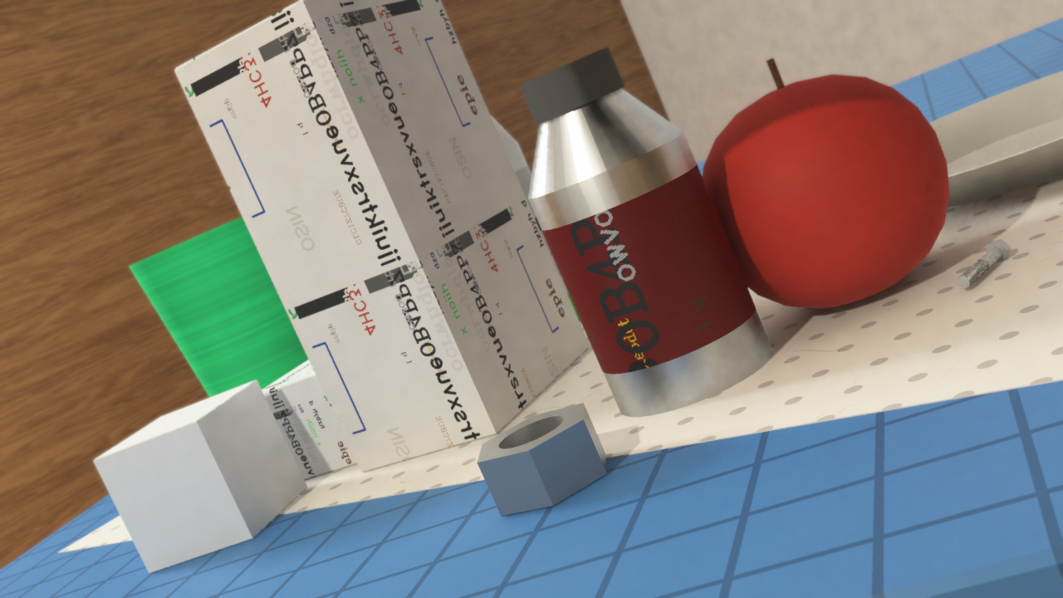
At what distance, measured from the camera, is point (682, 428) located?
14.21 inches

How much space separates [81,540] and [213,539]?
0.554 feet

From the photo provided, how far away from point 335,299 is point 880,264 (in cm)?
19.2

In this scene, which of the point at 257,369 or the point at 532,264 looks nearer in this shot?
the point at 532,264

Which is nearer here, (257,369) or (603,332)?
(603,332)

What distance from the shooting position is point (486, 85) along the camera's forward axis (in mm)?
4248

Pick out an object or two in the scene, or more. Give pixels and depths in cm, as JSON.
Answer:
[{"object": "bottle", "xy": [639, 242], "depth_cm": 37.3}, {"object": "box", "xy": [387, 221], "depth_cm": 43.8}]

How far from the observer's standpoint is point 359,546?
0.386 m

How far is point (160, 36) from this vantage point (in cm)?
351.7

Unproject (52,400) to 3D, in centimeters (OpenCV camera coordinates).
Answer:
(-120.1, 25.5, 316.7)

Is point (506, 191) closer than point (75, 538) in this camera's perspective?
Yes

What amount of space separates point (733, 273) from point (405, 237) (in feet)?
0.385

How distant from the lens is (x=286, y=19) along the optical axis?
1.409 feet

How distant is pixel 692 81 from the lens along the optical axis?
466.1cm

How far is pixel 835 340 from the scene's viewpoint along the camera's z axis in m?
0.383

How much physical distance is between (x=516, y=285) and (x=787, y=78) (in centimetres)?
406.0

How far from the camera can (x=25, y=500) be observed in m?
3.086

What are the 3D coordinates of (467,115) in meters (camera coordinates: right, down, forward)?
(-0.025, -0.072, 0.496)
